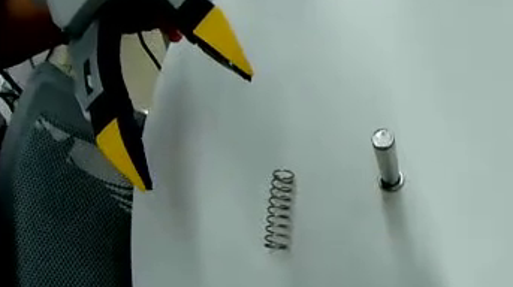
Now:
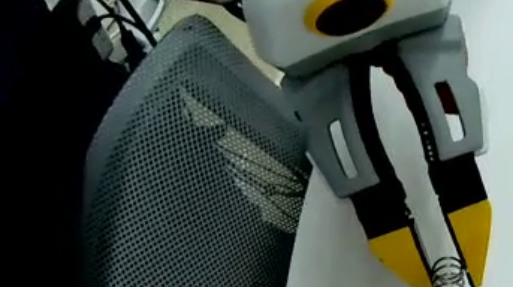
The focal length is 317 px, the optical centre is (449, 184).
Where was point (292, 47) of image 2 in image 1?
moved
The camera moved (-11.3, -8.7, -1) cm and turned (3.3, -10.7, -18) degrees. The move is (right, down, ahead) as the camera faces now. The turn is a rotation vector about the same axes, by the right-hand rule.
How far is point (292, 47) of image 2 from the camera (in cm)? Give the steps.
In image 1: it moved, so can't triangulate
Depth by eye ≈ 8.6 cm
